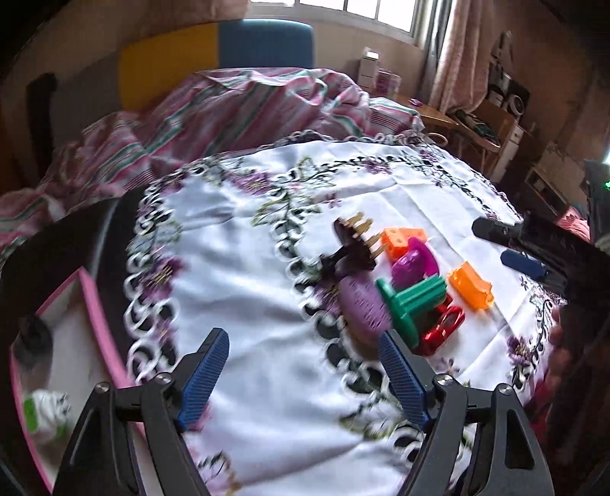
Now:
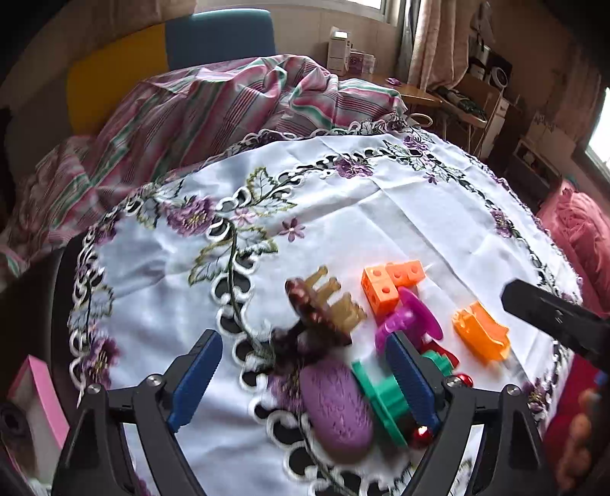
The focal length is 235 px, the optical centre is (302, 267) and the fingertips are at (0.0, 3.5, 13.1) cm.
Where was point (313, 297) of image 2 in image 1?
[354, 227]
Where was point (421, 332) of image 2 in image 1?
[424, 269]
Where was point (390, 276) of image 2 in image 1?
[402, 234]
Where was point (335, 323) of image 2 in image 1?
[369, 248]
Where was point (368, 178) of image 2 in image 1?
[388, 176]
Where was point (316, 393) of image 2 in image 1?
[351, 294]
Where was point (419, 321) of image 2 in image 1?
[423, 259]
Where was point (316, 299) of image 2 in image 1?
[356, 228]
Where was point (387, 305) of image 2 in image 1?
[400, 250]
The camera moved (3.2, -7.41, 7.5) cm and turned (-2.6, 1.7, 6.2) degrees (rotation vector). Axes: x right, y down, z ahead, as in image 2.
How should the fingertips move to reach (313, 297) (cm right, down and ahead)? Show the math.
Match in image 1: (354, 227)
Lens distortion: small
With the camera's turn undone = (354, 227) rotated by (2.6, -1.7, -6.2) degrees = (342, 211)
Disparity in y = 211 - 297 = -86 px
Pixels from centre = 211 - 267 = -56 px
Depth = (focal length · move down - pixels from centre · move ahead) / disparity = (235 · (-7.41) - (-56) · 7.5) / (-86) = (-1741.35 - (-420)) / (-86) = -1321.35 / (-86) = 15.4 cm
Right of the camera = (x - centre x) · depth / focal length = (313 - 302) · 15.4 / 235 = 0.7 cm
Down from the camera = (y - centre y) · depth / focal length = (297 - 267) · 15.4 / 235 = 2.0 cm
From the fingertips = (right, down, depth) - fingertips = (0.7, 2.0, 15.4) - (0.0, 3.5, 13.1) = (0.7, -1.5, 2.3) cm
Would closing now pinch that exact spot? no
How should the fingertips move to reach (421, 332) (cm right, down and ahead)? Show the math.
Match in image 1: (424, 269)
Lens distortion: too large to triangulate
Estimated depth ≈ 15.8 cm
Right of the camera ≈ 9.1 cm
Down from the camera ≈ 5.0 cm
From the fingertips = (right, down, depth) - fingertips = (9.1, 5.0, 15.8) - (0.0, 3.5, 13.1) = (9.1, 1.5, 2.7) cm
Would closing now pinch that exact spot? no
